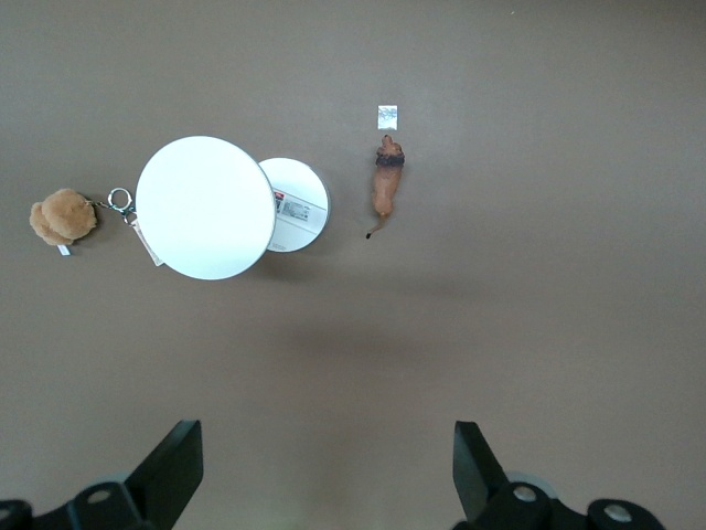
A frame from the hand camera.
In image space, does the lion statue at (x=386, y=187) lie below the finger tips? No.
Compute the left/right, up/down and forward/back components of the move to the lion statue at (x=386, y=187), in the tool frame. 4.5 centimetres to the right, 12.9 centimetres up, 35.4 centimetres forward.
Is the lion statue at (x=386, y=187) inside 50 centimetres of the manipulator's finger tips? Yes.
